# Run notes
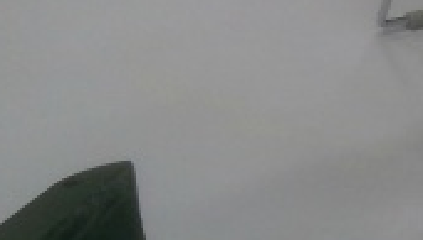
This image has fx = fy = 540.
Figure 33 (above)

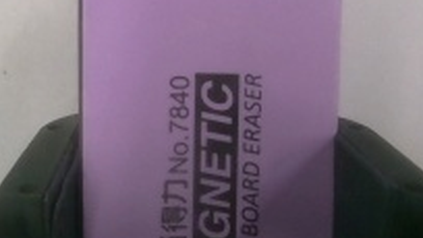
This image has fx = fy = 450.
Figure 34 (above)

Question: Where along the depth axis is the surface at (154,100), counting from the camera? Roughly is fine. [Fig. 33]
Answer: Relative to the camera, the surface at (154,100) sits at a depth of 27 cm.

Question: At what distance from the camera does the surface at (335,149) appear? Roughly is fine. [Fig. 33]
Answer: The estimated depth of the surface at (335,149) from the camera is 23 cm.

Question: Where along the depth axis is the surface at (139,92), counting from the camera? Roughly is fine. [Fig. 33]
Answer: Measured from the camera, the surface at (139,92) is 28 cm away.

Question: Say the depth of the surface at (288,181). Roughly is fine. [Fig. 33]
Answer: From where the picture was taken, the surface at (288,181) is about 22 cm away.

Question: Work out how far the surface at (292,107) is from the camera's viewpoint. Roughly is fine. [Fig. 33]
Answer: Measured from the camera, the surface at (292,107) is 26 cm away.

